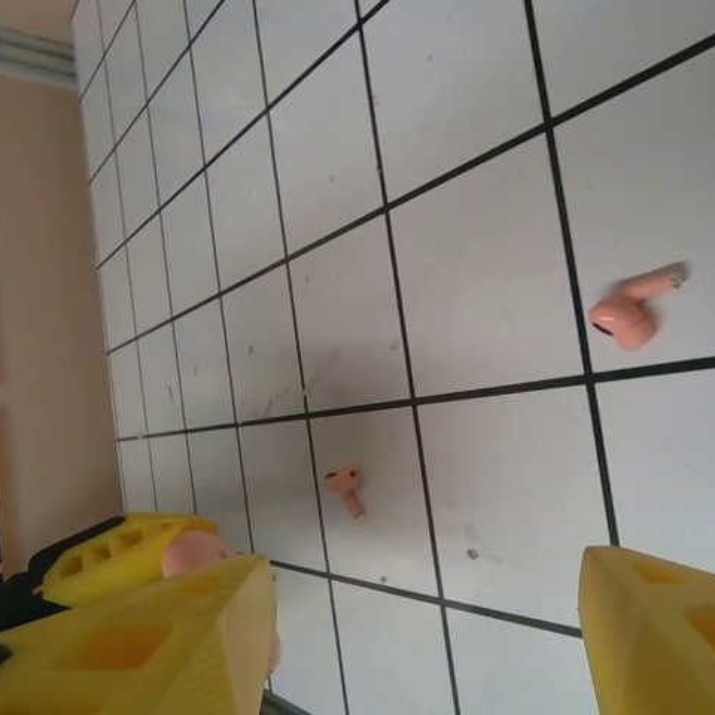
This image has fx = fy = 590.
Should the hand be moved left or right to match up with the pink charging case seen at (195, 548)?
A) right
B) left

B) left

How far must you still advance to be level with the pink charging case seen at (195, 548)?
A) 26 mm
B) 51 mm
C) 100 mm

C) 100 mm

